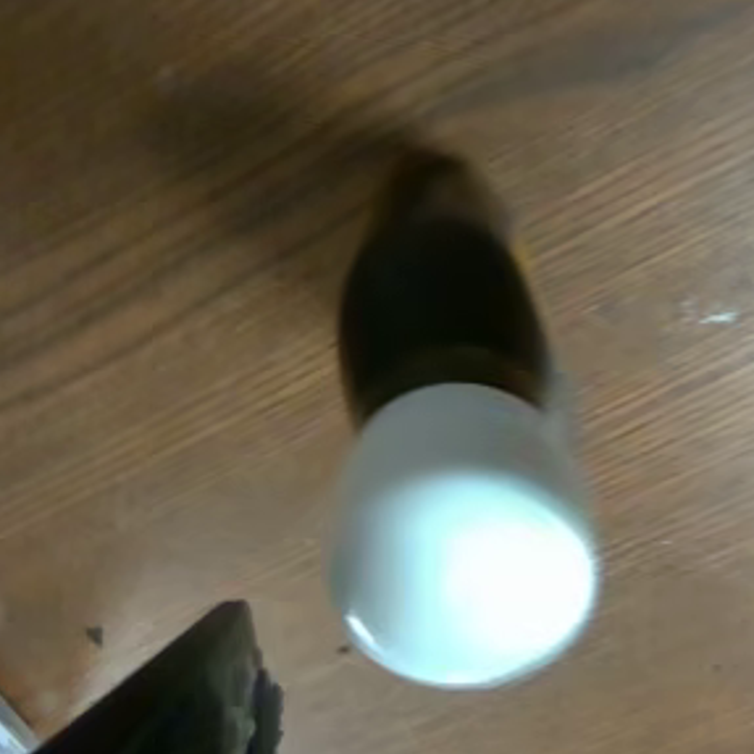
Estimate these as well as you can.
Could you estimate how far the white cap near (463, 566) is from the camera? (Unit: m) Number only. 0.089
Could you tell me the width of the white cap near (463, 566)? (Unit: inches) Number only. 1.1
